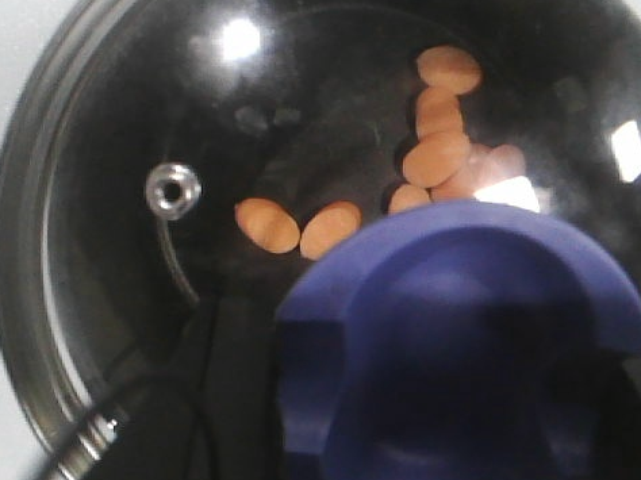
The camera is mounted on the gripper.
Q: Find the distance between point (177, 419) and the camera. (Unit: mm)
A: 79 millimeters
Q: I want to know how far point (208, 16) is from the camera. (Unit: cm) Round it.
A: 22 centimeters
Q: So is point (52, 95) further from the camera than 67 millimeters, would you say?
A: yes
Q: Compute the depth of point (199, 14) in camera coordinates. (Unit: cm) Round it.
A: 22 centimeters
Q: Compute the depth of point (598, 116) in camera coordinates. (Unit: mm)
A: 234 millimeters
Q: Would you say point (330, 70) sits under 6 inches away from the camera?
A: no
